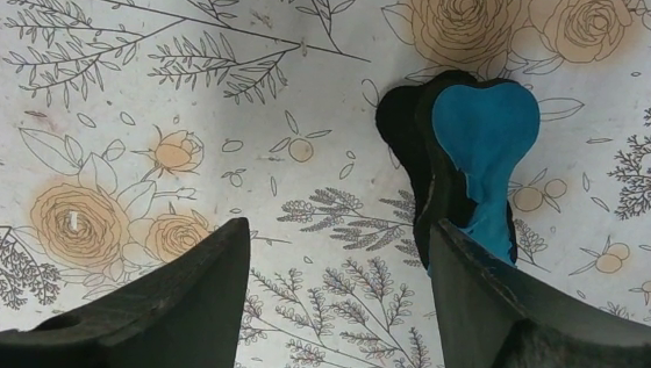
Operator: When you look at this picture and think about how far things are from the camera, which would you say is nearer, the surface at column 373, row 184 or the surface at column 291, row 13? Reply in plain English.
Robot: Of the two, the surface at column 373, row 184 and the surface at column 291, row 13, the one nearest the camera is the surface at column 291, row 13.
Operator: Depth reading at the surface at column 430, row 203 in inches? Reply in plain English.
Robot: From where the picture was taken, the surface at column 430, row 203 is about 7 inches away.
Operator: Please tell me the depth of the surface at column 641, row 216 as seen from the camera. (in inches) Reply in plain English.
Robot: The estimated depth of the surface at column 641, row 216 from the camera is 8 inches.
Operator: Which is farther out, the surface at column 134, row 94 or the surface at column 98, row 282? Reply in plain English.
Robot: Between the surface at column 134, row 94 and the surface at column 98, row 282, the more distant from the lens is the surface at column 98, row 282.
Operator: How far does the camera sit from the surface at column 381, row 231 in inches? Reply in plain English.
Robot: The surface at column 381, row 231 is at a depth of 8 inches.
